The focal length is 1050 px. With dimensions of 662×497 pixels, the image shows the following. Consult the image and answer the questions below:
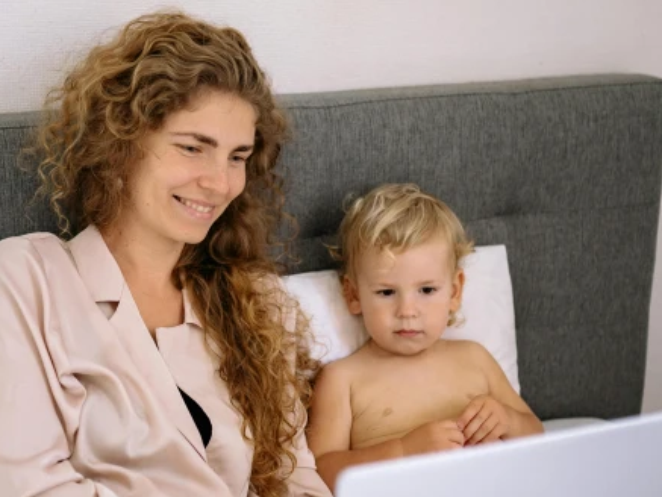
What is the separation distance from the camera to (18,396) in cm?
130

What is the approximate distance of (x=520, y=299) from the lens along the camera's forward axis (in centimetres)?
204

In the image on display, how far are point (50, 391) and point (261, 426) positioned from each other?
1.12ft

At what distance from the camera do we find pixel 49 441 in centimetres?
131

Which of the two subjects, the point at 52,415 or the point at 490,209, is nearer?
the point at 52,415

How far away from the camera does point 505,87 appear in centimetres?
200

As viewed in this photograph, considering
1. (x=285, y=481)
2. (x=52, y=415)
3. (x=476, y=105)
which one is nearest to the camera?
(x=52, y=415)

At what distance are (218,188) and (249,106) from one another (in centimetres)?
14

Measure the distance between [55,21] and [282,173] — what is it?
454 mm

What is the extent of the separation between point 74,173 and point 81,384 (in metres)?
0.34

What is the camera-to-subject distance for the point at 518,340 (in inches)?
80.9

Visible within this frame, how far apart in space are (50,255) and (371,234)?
20.9 inches

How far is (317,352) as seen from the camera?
5.87 ft

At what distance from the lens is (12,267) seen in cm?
139

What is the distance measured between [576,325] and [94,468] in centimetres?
108

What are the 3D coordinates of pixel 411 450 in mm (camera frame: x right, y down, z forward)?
(127, 322, 1676)

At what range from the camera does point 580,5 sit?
2.17m

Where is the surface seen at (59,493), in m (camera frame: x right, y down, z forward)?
(-0.34, 0.30, 1.28)

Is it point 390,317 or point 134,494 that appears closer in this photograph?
point 134,494

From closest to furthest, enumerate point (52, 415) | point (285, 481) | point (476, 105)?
point (52, 415), point (285, 481), point (476, 105)

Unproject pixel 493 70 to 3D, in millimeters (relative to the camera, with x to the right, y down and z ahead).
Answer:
(318, -350, 2124)

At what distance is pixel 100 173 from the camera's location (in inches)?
60.4
